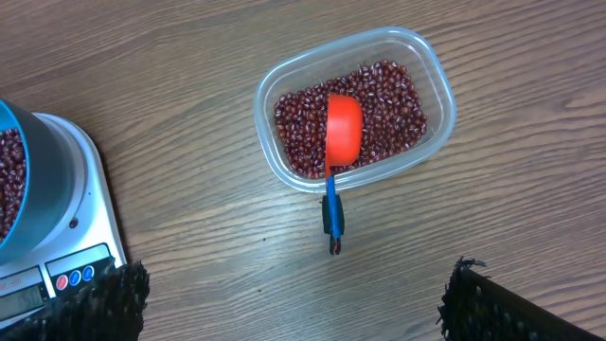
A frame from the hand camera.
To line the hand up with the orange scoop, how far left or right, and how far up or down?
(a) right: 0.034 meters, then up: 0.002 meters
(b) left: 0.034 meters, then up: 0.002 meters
(a) right: 0.034 meters, then up: 0.002 meters
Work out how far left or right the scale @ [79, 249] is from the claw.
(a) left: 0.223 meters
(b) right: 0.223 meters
(a) left: 0.223 meters
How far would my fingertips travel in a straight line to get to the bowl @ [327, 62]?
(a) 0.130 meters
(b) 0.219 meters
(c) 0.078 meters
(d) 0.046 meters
(b) 0.219 meters
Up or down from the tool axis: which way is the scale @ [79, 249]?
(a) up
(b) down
(b) down
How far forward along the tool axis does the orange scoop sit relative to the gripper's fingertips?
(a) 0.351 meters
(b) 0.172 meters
(b) 0.172 meters
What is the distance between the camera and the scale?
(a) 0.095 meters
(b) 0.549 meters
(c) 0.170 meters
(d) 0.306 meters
(d) 0.306 meters
